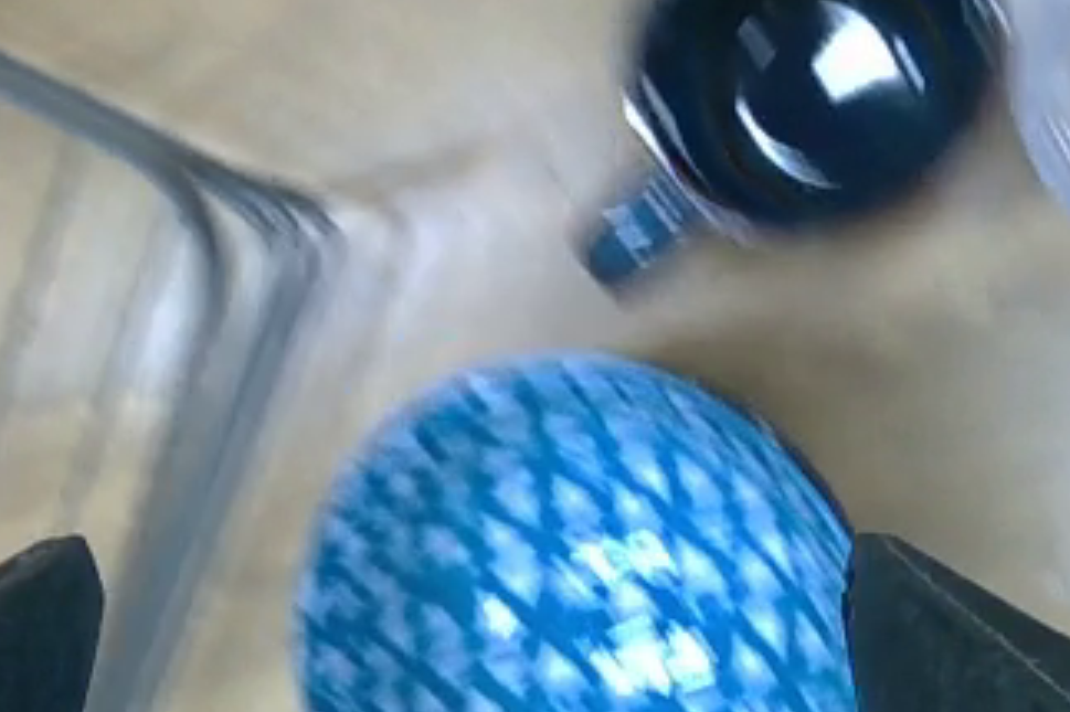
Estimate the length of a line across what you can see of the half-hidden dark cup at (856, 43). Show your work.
Physical size ≈ 6.3 cm
Endpoints: (627, 112), (999, 1)
Size in the image = √((999 − 627)² + (112 − 1)²) = 388 px
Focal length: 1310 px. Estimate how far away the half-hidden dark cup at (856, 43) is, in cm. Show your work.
Distance = focal length × physical size / size in the image = 1310 × 6.3 / 388 = 21.3 cm
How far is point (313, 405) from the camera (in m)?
0.34
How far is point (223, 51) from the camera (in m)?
0.33
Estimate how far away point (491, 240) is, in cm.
32.0
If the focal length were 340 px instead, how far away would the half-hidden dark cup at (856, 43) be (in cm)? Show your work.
Distance = focal length × physical size / size in the image = 340 × 6.3 / 388 = 5.5 cm
